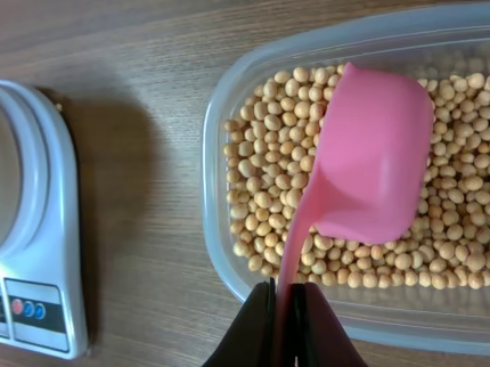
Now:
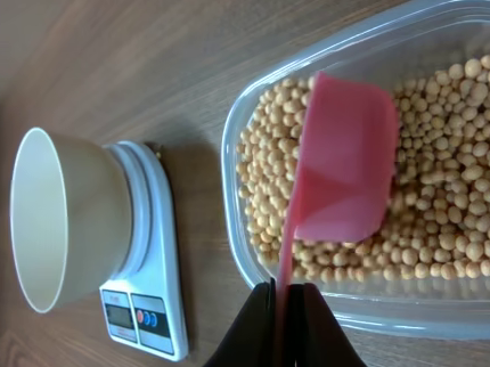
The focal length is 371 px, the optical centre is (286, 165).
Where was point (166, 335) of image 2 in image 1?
[60, 330]
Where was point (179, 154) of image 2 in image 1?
[91, 110]
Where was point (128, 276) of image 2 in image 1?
[6, 257]
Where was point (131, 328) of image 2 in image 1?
[1, 321]
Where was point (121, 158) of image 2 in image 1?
[4, 104]
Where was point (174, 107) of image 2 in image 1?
[88, 50]
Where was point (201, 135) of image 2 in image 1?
[128, 91]
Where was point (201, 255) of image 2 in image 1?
[114, 236]
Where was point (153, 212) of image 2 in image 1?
[51, 180]
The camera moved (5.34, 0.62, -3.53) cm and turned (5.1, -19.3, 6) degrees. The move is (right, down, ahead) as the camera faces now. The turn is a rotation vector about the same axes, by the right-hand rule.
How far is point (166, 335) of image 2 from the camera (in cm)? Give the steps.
Same point in image 1: (60, 330)
Lens distortion: small
Corrected for the turn = (60, 330) rotated by (-5.1, 19.3, -6) degrees = (218, 363)
Parallax in x = 218 - 166 = 52 px
Pixels from centre = 218 - 286 = -68 px
Depth = (focal length × move right - pixels from centre × move ahead) / parallax = (371 × 5.34 - (-68) × (-3.53)) / 52 = (1981.14 - 240.04) / 52 = 1741.1 / 52 = 33.5 cm
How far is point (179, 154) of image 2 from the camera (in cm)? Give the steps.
Same point in image 1: (91, 110)
Lens distortion: small
Corrected for the turn = (91, 110) rotated by (-5.1, 19.3, -6) degrees = (229, 160)
Parallax in x = 229 - 179 = 50 px
Pixels from centre = 229 - 286 = -57 px
Depth = (focal length × move right - pixels from centre × move ahead) / parallax = (371 × 5.34 - (-57) × (-3.53)) / 50 = (1981.14 - 201.21) / 50 = 1779.93 / 50 = 35.6 cm
